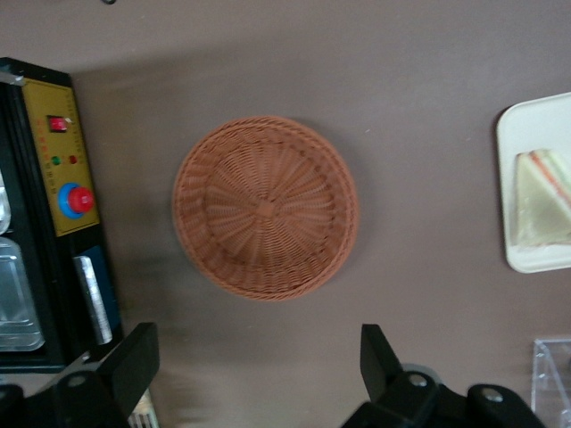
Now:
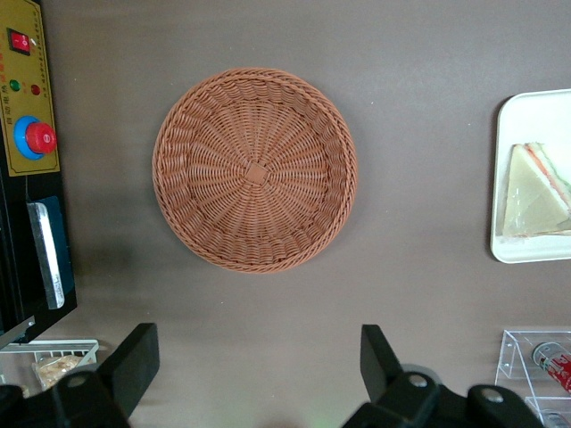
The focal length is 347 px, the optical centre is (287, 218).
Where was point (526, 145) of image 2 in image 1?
[531, 153]
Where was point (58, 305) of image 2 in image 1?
[106, 340]
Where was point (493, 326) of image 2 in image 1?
[523, 336]
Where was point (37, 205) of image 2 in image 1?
[81, 258]
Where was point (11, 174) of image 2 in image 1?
[58, 234]
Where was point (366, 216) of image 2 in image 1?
[375, 237]
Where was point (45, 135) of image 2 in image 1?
[83, 197]
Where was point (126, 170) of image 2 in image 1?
[153, 216]
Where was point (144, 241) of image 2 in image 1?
[176, 276]
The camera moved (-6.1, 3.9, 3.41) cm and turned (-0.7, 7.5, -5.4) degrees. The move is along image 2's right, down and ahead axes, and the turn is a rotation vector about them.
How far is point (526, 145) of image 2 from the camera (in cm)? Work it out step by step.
Match in image 1: (531, 153)
Lens distortion: small
Corrected for the turn = (531, 153) rotated by (0.7, -7.5, 5.4) degrees = (474, 173)
Disparity in x = 474 - 526 = -52 px
Pixels from centre = 474 - 287 = 187 px
Depth = (focal length · move right - pixels from centre · move ahead) / disparity = (347 · (-6.1) - 187 · 3.41) / (-52) = (-2116.7 - 637.67) / (-52) = -2754.37 / (-52) = 53.0 cm
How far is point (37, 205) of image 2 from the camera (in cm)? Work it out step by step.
Match in image 1: (81, 258)
Lens distortion: small
Corrected for the turn = (81, 258) rotated by (0.7, -7.5, 5.4) degrees = (11, 234)
Disparity in y = 234 - 205 = 29 px
Pixels from centre = 234 - 218 = 16 px
Depth = (focal length · move down - pixels from centre · move ahead) / disparity = (347 · 3.9 - 16 · 3.41) / 29 = (1353.3 - 54.56) / 29 = 1298.74 / 29 = 44.8 cm
